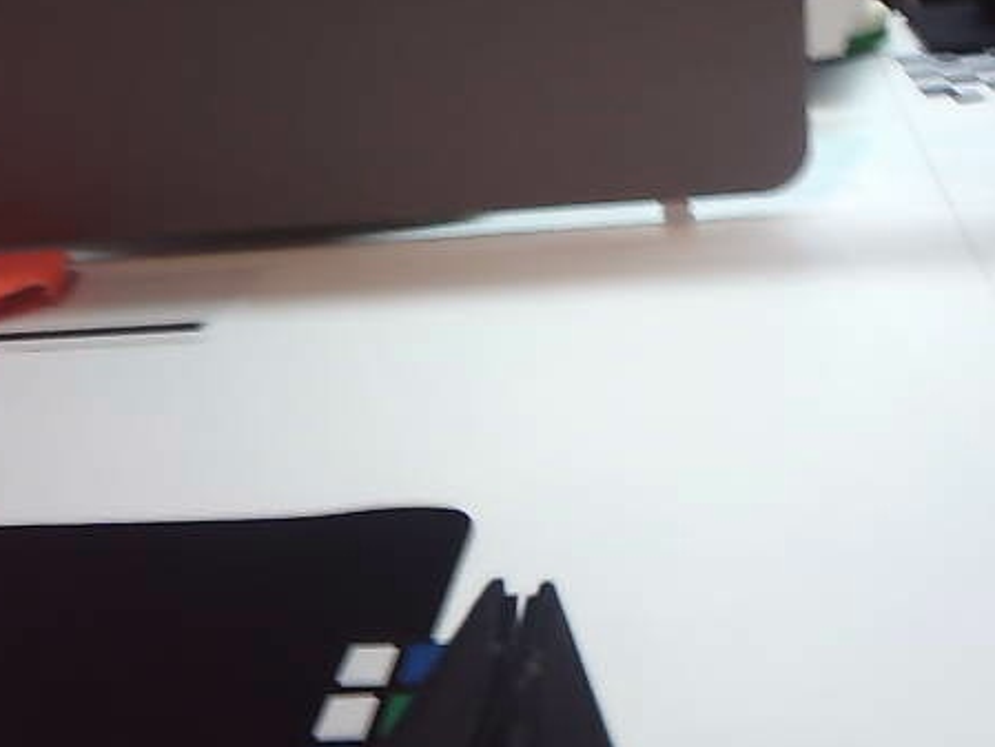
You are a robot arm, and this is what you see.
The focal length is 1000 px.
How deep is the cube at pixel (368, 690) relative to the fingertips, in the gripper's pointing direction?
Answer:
0.12m
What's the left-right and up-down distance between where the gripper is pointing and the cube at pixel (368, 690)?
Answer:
left: 0.07m / down: 0.19m
